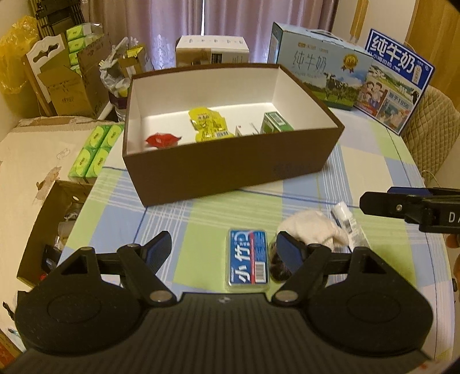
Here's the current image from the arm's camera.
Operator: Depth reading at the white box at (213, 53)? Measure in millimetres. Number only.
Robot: 451
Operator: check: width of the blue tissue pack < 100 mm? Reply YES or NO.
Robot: YES
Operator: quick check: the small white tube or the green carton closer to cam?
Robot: small white tube
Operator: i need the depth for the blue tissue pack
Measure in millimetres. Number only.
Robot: 258
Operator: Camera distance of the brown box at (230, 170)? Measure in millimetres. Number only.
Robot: 316
